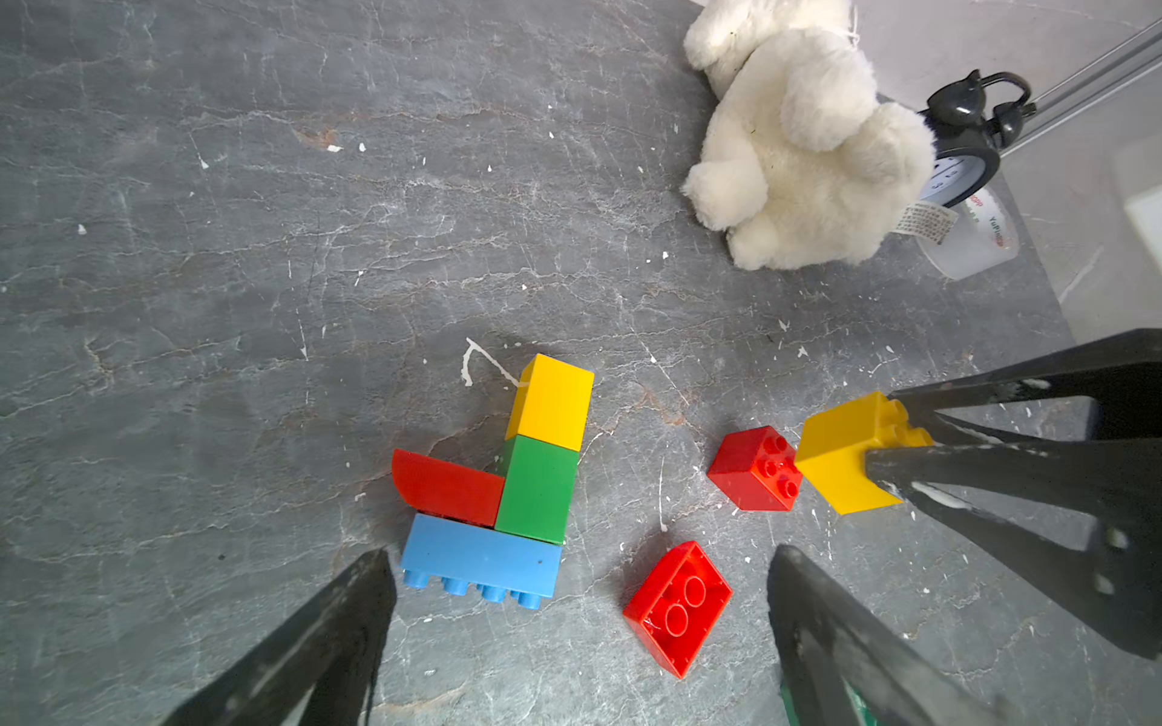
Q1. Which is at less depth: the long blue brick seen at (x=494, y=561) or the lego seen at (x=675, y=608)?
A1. Of the long blue brick seen at (x=494, y=561) and the lego seen at (x=675, y=608), the camera is closer to the long blue brick.

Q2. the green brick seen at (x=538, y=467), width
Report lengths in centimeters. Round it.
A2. To grasp the green brick seen at (x=538, y=467), the gripper must open about 3 centimeters.

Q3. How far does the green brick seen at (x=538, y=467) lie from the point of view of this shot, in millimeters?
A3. The distance from the camera to the green brick seen at (x=538, y=467) is 185 millimeters.

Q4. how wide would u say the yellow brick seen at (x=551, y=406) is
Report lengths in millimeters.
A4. To fit around the yellow brick seen at (x=551, y=406), the fingers should spread 35 millimeters.

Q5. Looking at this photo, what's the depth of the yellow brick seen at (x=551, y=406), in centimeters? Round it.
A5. The yellow brick seen at (x=551, y=406) sits 20 centimeters from the camera.

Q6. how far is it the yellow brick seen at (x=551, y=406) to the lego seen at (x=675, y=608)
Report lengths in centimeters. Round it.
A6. The Euclidean distance from the yellow brick seen at (x=551, y=406) to the lego seen at (x=675, y=608) measures 11 centimeters.

